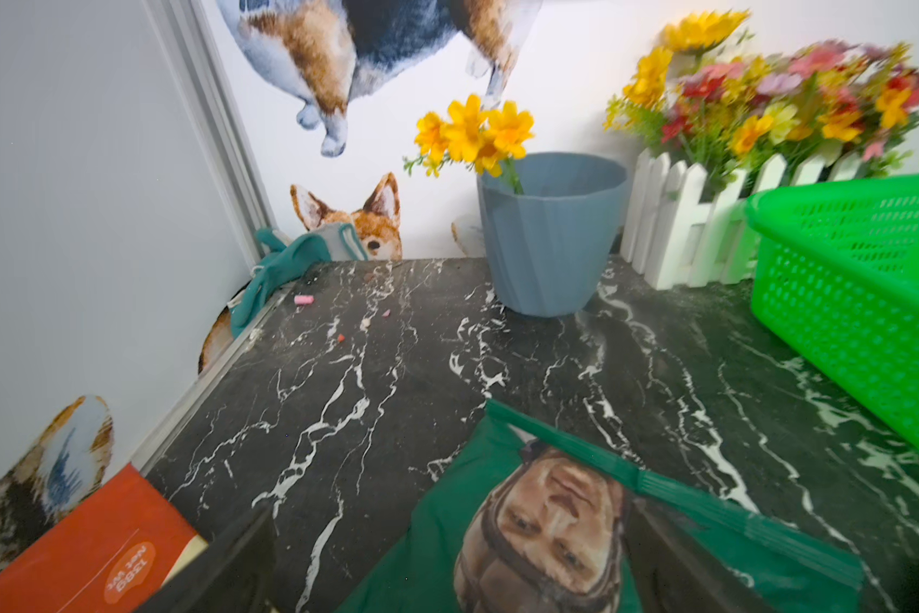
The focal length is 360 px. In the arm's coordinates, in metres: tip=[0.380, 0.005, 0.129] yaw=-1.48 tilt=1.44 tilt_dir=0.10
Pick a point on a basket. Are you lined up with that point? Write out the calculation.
Basket: pixel (876, 325)
Going straight down, the gripper lands: below the image
Error right in the image ≈ 0.267 m
Error up in the image ≈ 0.139 m
Image right, in the arm's axes = (cos(yaw), sin(yaw)) = (cos(-1.48), sin(-1.48)) = (0.091, -0.996)
Image up, in the arm's axes = (-sin(yaw), cos(yaw)) = (0.996, 0.091)
Move = error right * image right + error up * image up = 0.267 * (0.091, -0.996) + 0.139 * (0.996, 0.091) = (0.163, -0.253) m
Target = tip + move = (0.380, 0.005) + (0.163, -0.253) = (0.543, -0.248) m
Distance to move = sqrt(0.163^2 + (-0.253)^2) = 0.301 m
Lined up (within 0.02 m)? 0.301 >= 0.02, so no
